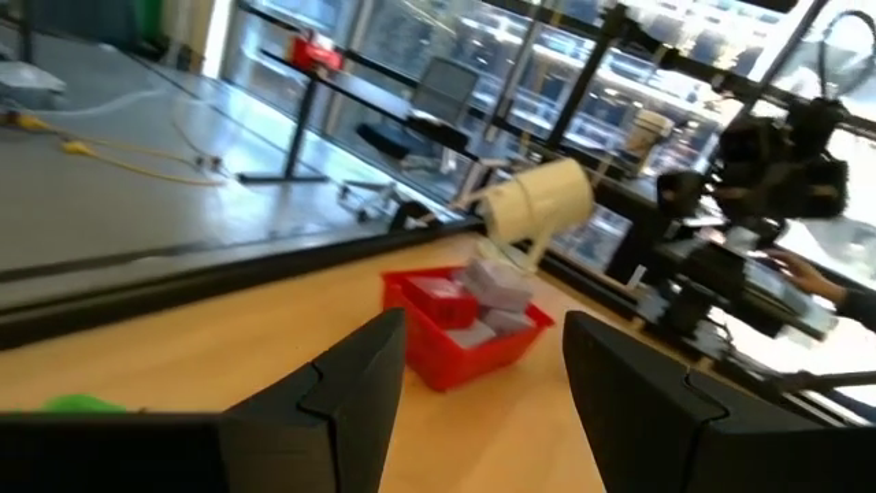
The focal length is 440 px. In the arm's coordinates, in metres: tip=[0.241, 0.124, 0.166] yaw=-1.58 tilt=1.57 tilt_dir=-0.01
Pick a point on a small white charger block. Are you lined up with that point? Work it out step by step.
Small white charger block: at (472, 336)
Where the gripper would land if lowered straight down: below the picture
Offset right in the picture ≈ 0.071 m
Offset up in the picture ≈ 0.235 m
Picture right, in the arm's axes = (cos(yaw), sin(yaw)) = (cos(-1.58), sin(-1.58)) = (-0.009, -1.000)
Picture up, in the arm's axes = (-sin(yaw), cos(yaw)) = (1.000, -0.009)
Move = offset right × picture right + offset up × picture up = 0.071 × (-0.009, -1.000) + 0.235 × (1.000, -0.009) = (0.234, -0.073) m
New position = tip + move = (0.241, 0.124) + (0.234, -0.073) = (0.475, 0.051) m
Distance to move = √(0.234² + (-0.073)²) = 0.245 m
Lined up (within 0.02 m)? 0.245 ≥ 0.02, so no
